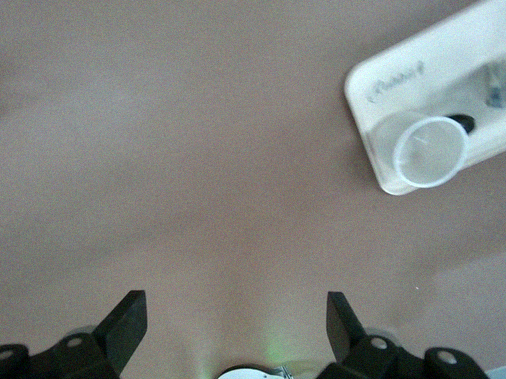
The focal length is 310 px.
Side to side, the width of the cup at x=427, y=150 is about 118 millimetres.
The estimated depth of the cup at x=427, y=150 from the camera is 470 millimetres.
